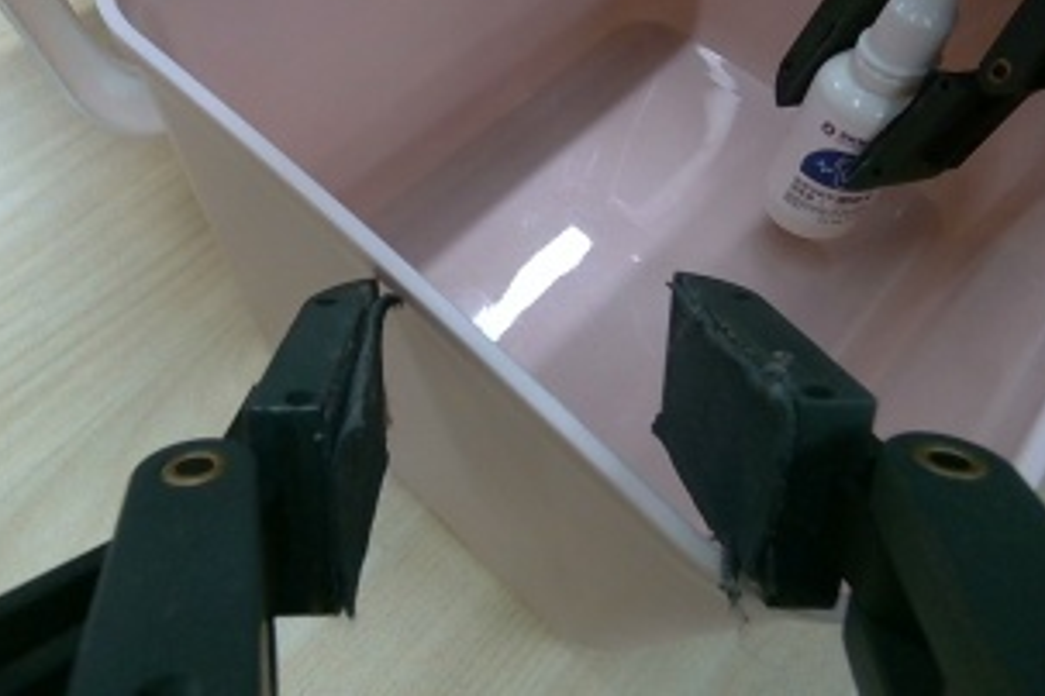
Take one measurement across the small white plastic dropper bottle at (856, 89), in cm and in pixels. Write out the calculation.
Physical size ≈ 2.3 cm
Edge pixels: (819, 72), (897, 108)
Apparent size = √((897 - 819)² + (108 - 72)²) = 86 px
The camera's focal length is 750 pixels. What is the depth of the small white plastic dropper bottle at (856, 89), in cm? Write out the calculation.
Depth = focal length · physical size / apparent size = 750 · 2.3 / 86 = 20.1 cm
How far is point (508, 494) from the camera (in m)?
0.127
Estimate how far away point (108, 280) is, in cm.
23.6
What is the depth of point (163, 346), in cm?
22.6
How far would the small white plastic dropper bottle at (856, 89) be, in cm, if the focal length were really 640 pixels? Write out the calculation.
Depth = focal length · physical size / apparent size = 640 · 2.3 / 86 = 17.1 cm
